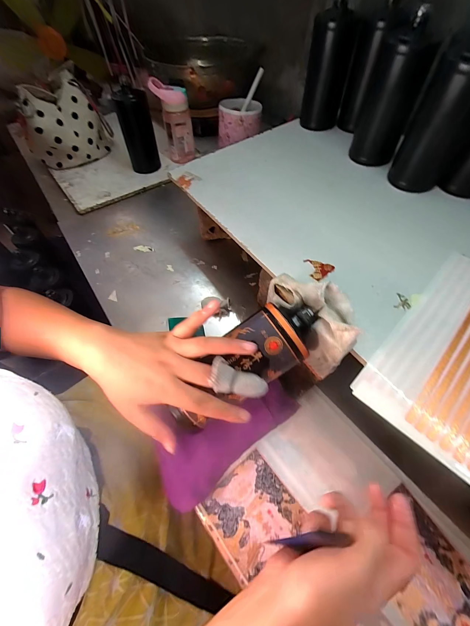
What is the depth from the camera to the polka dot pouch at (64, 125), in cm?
69.6
